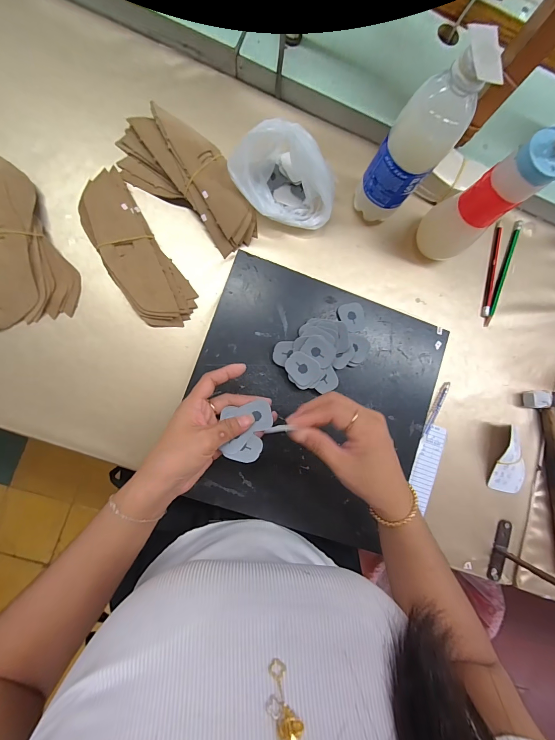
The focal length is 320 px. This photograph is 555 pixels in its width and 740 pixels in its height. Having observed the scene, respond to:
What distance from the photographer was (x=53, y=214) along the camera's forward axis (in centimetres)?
39.0

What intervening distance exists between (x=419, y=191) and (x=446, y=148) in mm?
138

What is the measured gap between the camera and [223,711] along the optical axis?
0.169 meters

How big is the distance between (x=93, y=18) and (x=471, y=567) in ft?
2.890

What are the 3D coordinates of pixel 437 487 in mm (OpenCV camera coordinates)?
(227, 166, 454)

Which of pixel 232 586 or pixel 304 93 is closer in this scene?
pixel 232 586

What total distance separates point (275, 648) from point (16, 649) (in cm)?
21.5

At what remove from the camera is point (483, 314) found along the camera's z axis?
464 millimetres

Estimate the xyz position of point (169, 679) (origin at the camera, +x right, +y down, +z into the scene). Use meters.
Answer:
(-0.059, 0.170, 0.176)

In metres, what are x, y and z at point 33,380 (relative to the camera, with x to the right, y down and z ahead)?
(-0.290, 0.012, 0.381)

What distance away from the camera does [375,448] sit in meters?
0.274

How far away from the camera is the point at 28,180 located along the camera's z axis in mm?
380

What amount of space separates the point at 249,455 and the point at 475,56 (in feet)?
1.272

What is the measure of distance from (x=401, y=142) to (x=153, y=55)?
35.7cm

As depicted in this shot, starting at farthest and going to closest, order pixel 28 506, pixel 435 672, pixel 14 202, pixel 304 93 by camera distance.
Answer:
pixel 28 506, pixel 304 93, pixel 14 202, pixel 435 672

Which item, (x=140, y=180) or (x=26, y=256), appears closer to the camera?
(x=26, y=256)

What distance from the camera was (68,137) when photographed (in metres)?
0.399

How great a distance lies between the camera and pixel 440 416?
45.0cm

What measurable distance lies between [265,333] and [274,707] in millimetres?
320

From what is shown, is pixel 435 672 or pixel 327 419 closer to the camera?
pixel 435 672

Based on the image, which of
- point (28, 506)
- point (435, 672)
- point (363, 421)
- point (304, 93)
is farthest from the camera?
point (28, 506)

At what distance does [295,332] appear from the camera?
40.2 cm

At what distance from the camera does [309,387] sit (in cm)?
38.8
